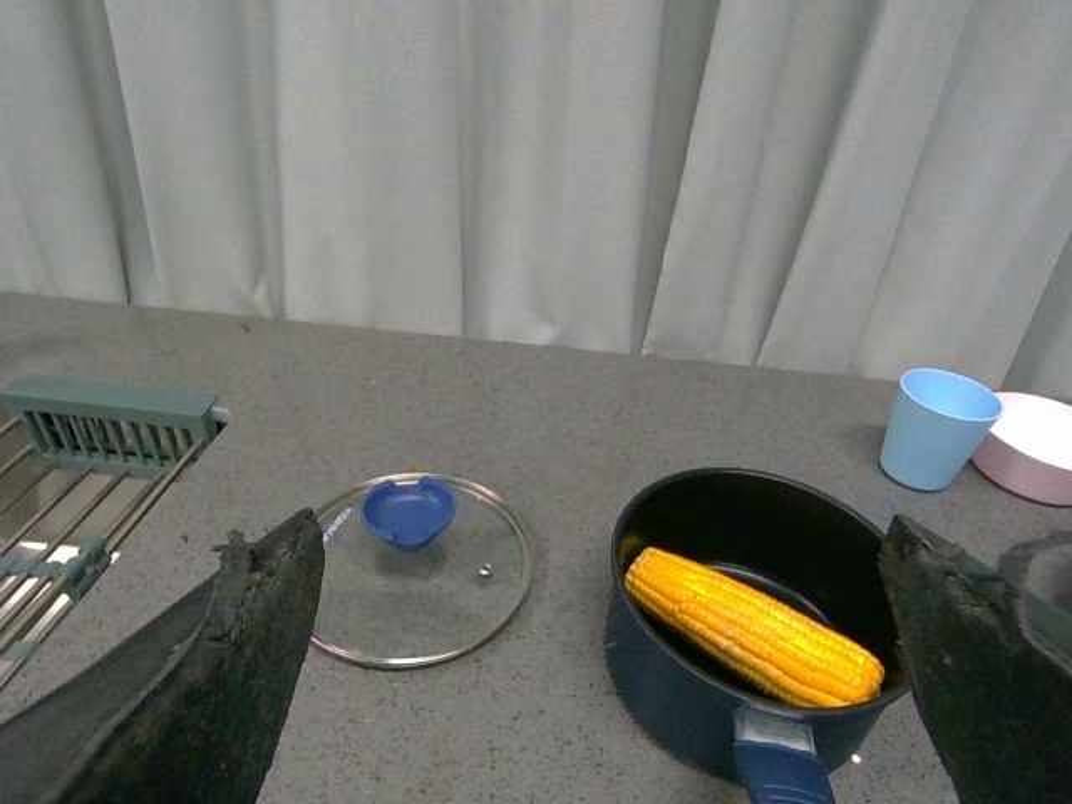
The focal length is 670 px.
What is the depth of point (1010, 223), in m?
0.62
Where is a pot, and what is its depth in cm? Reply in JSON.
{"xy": [773, 531], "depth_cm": 44.1}
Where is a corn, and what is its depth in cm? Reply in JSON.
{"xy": [801, 662], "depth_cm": 33.5}
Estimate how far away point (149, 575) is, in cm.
44.6
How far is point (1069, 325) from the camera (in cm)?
69.5
